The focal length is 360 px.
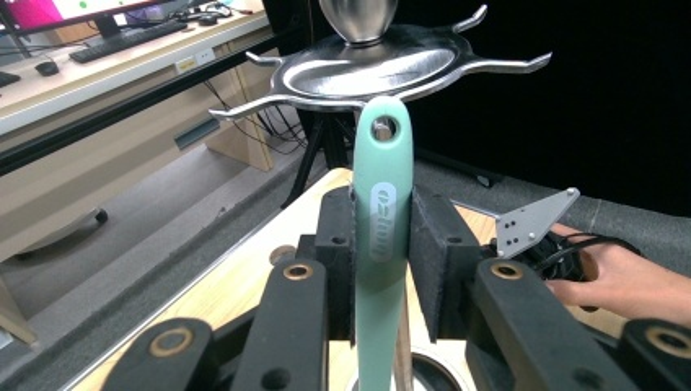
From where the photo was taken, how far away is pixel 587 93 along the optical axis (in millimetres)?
1225

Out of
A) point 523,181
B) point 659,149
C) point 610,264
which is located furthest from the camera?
point 523,181

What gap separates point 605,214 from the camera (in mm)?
1435

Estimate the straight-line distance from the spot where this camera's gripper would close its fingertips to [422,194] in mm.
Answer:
17

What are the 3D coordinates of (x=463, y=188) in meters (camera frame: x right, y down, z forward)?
(0.577, -0.038, 1.730)

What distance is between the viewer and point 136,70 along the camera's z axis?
1312 millimetres

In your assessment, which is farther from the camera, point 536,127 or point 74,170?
point 536,127

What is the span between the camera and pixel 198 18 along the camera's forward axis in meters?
1.647

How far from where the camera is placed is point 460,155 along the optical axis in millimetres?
1717

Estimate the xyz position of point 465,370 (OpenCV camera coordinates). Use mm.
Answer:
(142, 208, 418)

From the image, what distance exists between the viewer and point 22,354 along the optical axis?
128.9 cm

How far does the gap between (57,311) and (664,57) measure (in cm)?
231.3

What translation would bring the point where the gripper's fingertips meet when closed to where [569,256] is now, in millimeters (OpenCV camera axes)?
(211, 52, 232)

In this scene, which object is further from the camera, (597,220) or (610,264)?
(597,220)

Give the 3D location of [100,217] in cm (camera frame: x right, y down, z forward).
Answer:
(-126.9, 11.2, 181.5)

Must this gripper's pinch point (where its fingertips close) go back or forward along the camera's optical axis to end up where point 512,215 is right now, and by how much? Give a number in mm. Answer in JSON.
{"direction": "forward", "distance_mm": 261}

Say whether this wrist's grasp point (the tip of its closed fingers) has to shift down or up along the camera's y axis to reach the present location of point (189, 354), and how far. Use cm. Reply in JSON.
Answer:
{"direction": "down", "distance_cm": 1.7}

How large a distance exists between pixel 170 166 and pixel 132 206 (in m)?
0.363

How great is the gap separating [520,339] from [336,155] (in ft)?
5.909

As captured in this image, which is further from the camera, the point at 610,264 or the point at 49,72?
the point at 49,72

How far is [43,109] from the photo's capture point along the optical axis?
1.125 metres

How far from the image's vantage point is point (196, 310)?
54.5cm

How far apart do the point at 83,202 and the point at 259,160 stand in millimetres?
880

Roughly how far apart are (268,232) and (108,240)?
1.473 meters

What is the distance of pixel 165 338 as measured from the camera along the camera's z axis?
57 millimetres

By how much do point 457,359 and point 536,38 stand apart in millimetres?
1187

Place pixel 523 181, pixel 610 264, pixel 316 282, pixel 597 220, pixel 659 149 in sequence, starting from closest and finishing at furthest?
pixel 316 282 < pixel 610 264 < pixel 659 149 < pixel 597 220 < pixel 523 181
